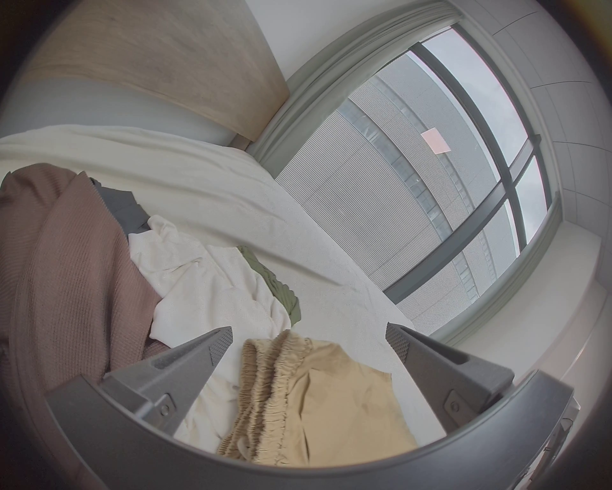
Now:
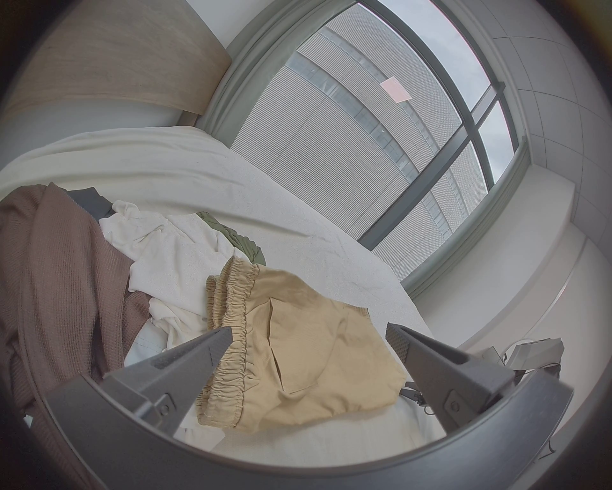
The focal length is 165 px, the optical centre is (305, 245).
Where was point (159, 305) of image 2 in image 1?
hidden
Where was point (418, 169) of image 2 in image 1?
[451, 226]
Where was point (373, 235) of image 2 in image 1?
[400, 289]
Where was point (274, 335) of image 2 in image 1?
[307, 410]
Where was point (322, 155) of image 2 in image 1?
[362, 201]
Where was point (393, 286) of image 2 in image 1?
hidden
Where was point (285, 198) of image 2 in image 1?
[321, 240]
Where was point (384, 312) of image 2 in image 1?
[405, 377]
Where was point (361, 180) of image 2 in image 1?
[397, 231]
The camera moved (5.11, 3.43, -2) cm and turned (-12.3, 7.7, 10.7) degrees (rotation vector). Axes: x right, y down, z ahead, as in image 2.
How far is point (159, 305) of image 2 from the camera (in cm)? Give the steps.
Same point in image 1: hidden, so can't triangulate
Depth ≈ 12.4 cm
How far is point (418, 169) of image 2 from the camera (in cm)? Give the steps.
Same point in image 1: (451, 226)
Lens distortion: too large to triangulate
Depth ≈ 120.0 cm
